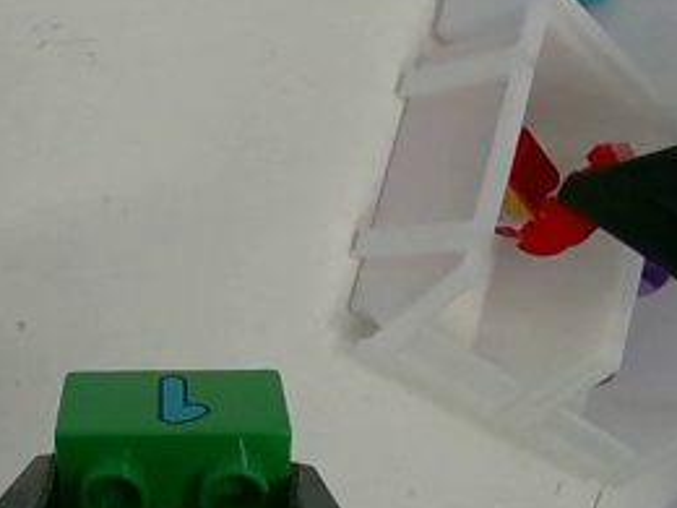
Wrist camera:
[INFO] the point at (x=157, y=488) distance from viewpoint: 13.1 centimeters
[INFO] the point at (x=295, y=29) distance from viewpoint: 49.3 centimeters
[INFO] the green two-by-two brick at (x=173, y=441) distance from viewpoint: 12.8 centimeters
[INFO] the point at (x=673, y=324) distance from viewpoint: 63.8 centimeters
[INFO] the point at (x=417, y=444) distance from viewpoint: 54.7 centimeters
[INFO] the point at (x=136, y=373) distance from viewpoint: 14.5 centimeters
